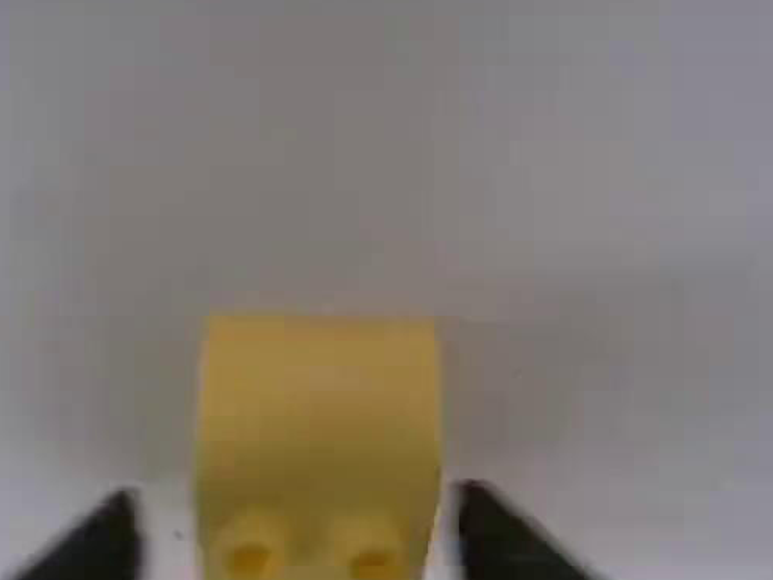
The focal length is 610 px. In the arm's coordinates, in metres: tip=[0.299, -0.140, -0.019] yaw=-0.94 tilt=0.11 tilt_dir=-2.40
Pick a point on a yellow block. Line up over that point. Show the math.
Yellow block: at (316, 449)
Spot straight below the gripper: (300, 518)
Offset right in the image ~ 0.002 m
Offset up in the image ~ 0.025 m
Image right, in the arm's axes = (cos(yaw), sin(yaw)) = (cos(-0.94), sin(-0.94)) = (0.590, -0.808)
Image up, in the arm's axes = (-sin(yaw), cos(yaw)) = (0.808, 0.590)
Move = offset right * image right + offset up * image up = 0.002 * (0.590, -0.808) + 0.025 * (0.808, 0.590) = (0.021, 0.013) m
Target = tip + move = (0.299, -0.140) + (0.021, 0.013) = (0.320, -0.127) m
Distance to move = sqrt(0.021**2 + 0.013**2) = 0.025 m
Lined up to begin with (within 0.02 m)? 0.025 >= 0.02, so no
